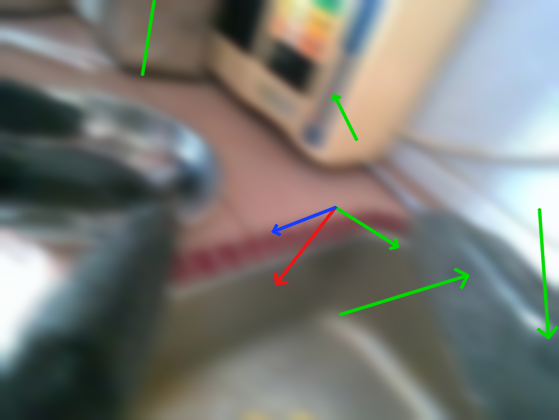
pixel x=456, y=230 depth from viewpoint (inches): 3.1
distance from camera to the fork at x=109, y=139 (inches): 10.6
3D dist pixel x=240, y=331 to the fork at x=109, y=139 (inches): 7.8
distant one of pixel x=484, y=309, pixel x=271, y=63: pixel x=271, y=63
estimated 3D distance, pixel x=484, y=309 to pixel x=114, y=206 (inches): 5.8
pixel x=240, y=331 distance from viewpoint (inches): 12.6
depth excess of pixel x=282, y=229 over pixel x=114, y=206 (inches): 4.8
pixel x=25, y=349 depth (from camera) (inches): 2.0
